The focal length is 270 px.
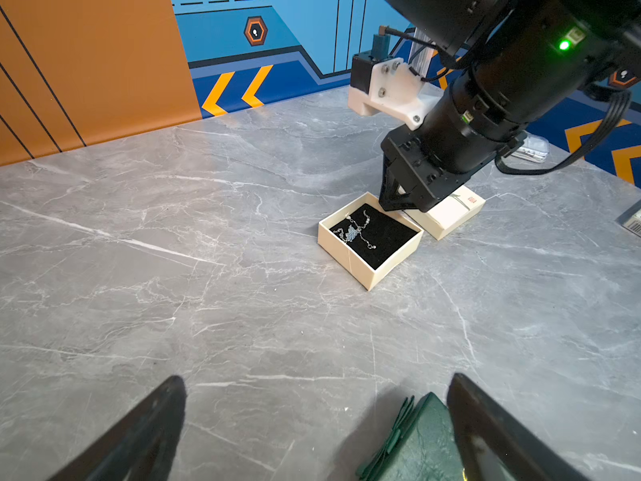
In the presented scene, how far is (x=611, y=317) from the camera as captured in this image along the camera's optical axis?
28.5 cm

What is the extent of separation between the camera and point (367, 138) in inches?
19.06

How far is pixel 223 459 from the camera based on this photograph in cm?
19.8

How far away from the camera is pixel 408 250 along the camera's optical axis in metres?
0.303

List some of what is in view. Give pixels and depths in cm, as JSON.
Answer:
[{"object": "green box", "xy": [416, 437], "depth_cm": 18.1}]

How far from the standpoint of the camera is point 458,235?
0.348m

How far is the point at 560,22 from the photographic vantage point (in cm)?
13.5

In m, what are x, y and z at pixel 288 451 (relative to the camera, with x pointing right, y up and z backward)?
(-0.024, -0.147, -0.203)

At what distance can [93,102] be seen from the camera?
433 mm

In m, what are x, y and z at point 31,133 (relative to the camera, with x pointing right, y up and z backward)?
(-0.453, 0.157, -0.414)

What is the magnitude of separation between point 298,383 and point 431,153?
213mm

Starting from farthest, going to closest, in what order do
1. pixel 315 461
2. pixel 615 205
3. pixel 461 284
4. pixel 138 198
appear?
pixel 615 205
pixel 138 198
pixel 461 284
pixel 315 461

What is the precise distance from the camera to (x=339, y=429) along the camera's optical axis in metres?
0.213

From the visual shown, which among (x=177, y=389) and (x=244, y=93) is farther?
(x=244, y=93)

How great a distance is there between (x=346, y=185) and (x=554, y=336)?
28.5 cm

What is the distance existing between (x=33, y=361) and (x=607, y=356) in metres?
0.520

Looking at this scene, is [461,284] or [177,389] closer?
[177,389]

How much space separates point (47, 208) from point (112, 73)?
0.752 feet
